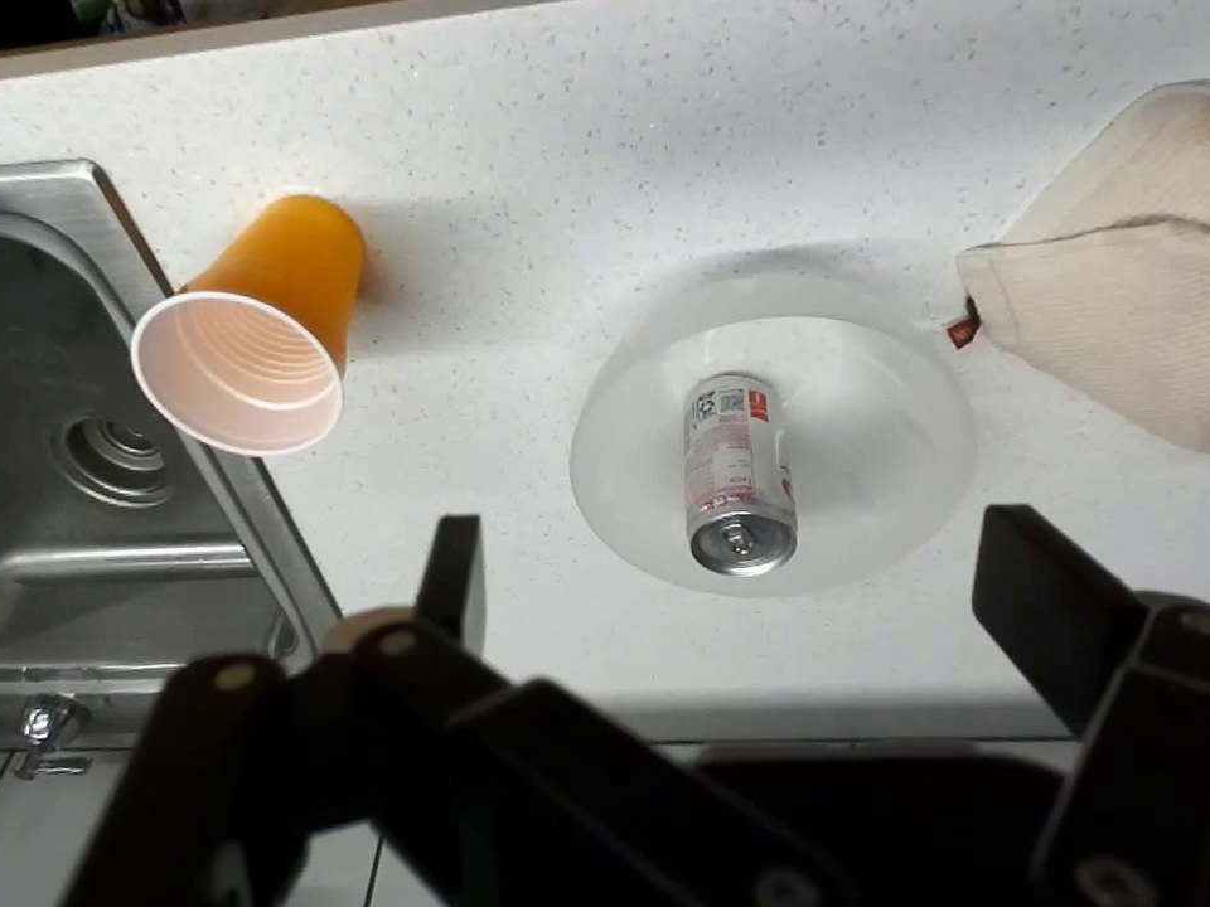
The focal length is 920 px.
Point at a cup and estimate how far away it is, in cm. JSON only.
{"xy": [238, 344], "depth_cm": 44.5}
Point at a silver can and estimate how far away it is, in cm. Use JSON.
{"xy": [736, 476], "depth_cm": 46.9}
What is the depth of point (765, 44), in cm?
40.7
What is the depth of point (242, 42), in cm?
42.9
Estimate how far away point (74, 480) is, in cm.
80.1
